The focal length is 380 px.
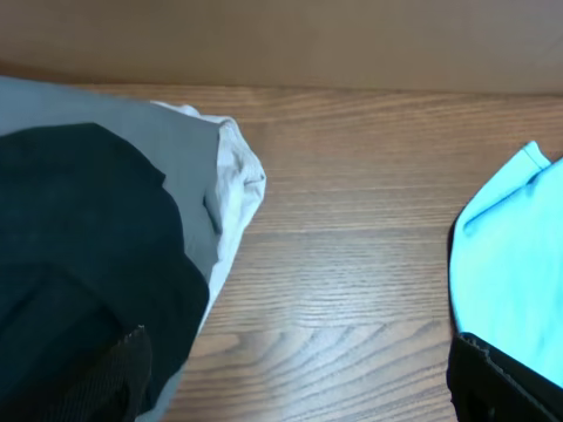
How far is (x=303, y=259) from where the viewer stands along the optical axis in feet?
1.171

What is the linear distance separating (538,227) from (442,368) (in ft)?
0.613

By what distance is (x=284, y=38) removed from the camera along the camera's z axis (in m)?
0.342

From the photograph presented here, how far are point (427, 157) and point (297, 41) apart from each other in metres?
0.184

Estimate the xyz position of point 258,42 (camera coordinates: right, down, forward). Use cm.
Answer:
(-2.0, -15.3, 34.7)

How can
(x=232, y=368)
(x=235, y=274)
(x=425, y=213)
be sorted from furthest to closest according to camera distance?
(x=425, y=213) > (x=235, y=274) > (x=232, y=368)

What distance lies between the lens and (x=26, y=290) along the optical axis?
0.197 m

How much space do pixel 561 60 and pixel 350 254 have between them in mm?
313

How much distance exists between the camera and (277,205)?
372 mm

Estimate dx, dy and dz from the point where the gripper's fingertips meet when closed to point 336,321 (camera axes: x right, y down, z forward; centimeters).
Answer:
(4.5, 6.6, 24.6)

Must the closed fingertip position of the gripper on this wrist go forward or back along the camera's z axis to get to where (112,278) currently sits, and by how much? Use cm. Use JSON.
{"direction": "forward", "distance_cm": 10.8}

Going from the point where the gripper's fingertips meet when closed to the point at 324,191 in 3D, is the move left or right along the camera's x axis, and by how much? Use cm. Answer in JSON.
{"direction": "right", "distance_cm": 3.9}

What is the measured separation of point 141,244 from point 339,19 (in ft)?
0.810

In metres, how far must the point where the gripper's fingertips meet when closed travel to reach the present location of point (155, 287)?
0.143

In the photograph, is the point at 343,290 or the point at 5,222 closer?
the point at 5,222

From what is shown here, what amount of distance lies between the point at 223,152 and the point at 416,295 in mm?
226

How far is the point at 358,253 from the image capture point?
1.194ft

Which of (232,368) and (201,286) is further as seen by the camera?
(232,368)

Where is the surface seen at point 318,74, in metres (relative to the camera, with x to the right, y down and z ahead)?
(0.039, -0.143, 0.396)

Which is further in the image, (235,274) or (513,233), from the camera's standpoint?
(513,233)

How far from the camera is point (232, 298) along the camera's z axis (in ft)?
1.114

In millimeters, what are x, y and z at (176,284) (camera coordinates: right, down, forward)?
(-60, 42, 224)

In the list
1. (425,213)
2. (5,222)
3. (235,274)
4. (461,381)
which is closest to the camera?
(461,381)

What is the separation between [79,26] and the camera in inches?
12.62

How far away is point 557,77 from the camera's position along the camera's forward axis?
42.1 centimetres

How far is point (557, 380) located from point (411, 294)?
0.158 meters

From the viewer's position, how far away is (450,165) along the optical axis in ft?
1.333
